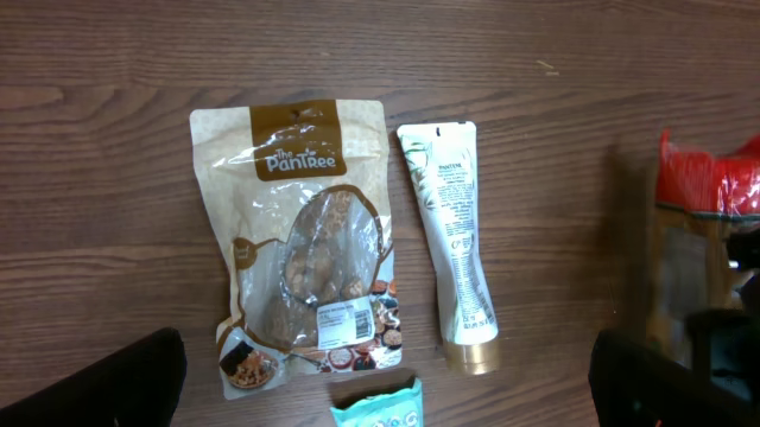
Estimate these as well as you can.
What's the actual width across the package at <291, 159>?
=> 0.134 metres
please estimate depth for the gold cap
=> 0.310 metres
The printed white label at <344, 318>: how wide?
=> 0.045 metres
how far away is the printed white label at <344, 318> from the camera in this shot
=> 0.314 metres
